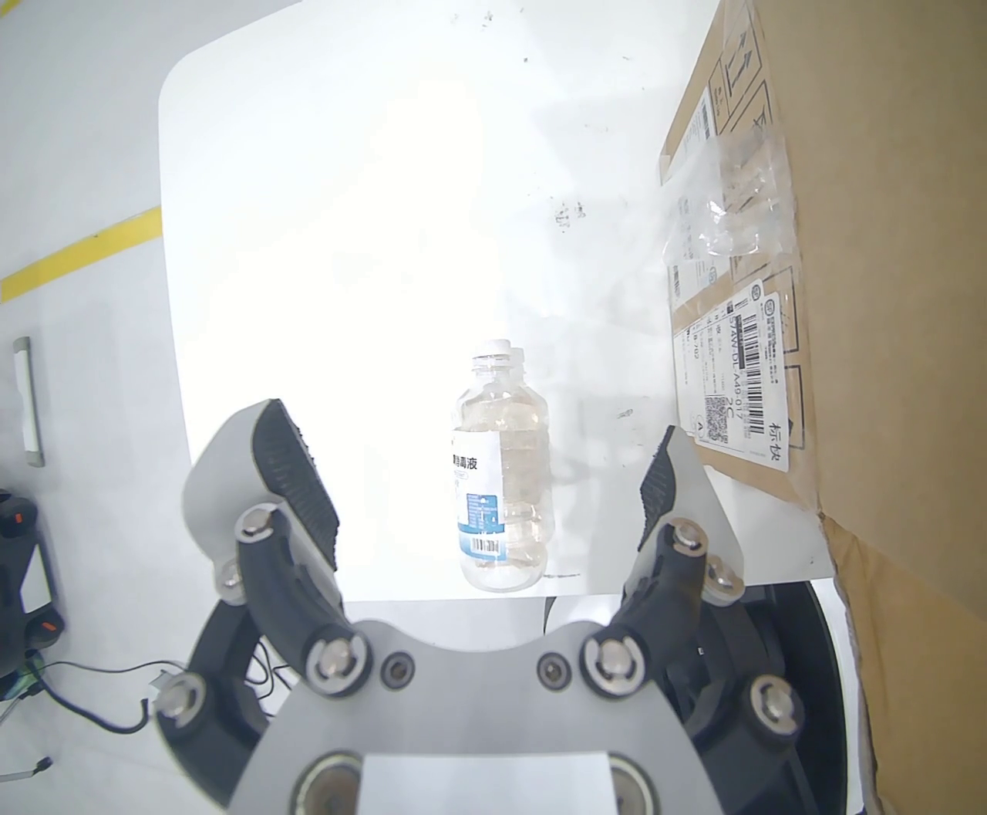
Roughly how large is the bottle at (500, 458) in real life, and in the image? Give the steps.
True span ≈ 17.8 cm
Edge pixels: (493, 340), (509, 591)
Span in pixels = √((509 - 493)² + (591 - 340)²) = 252 px
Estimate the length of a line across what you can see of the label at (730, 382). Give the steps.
True span ≈ 8.2 cm
Edge pixels: (725, 301), (736, 455)
Span in pixels = √((736 - 725)² + (455 - 301)²) = 154 px
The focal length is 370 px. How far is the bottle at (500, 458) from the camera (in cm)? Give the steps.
Depth = focal length × true span / span in pixels = 370 × 17.8 / 252 = 26.1 cm
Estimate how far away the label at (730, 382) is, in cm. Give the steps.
Depth = focal length × true span / span in pixels = 370 × 8.2 / 154 = 19.7 cm
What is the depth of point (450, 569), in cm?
32.9
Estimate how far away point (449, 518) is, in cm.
32.7
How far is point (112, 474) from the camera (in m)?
1.158
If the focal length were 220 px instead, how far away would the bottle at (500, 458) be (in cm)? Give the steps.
Depth = focal length × true span / span in pixels = 220 × 17.8 / 252 = 15.5 cm
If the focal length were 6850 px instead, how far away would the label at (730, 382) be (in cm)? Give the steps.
Depth = focal length × true span / span in pixels = 6850 × 8.2 / 154 = 364.7 cm
